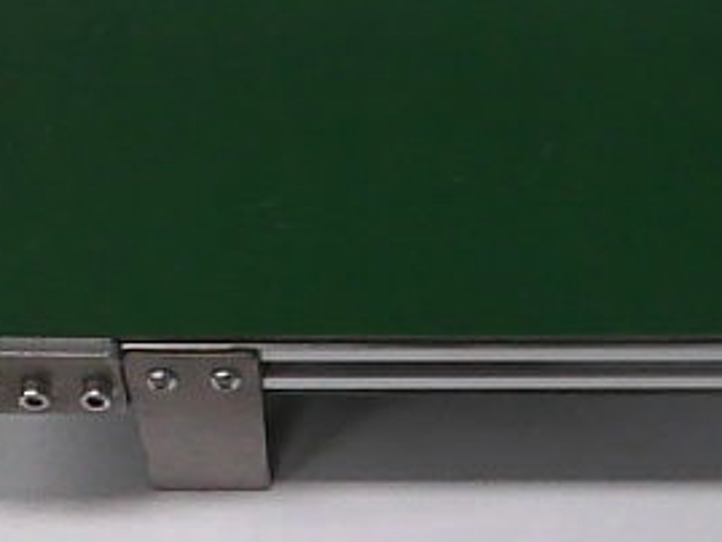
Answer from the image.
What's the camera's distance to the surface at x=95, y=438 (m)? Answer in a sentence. The depth is 0.382m.
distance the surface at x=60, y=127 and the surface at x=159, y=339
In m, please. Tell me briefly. approx 0.076m
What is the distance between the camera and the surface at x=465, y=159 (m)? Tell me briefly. 0.356m or so.
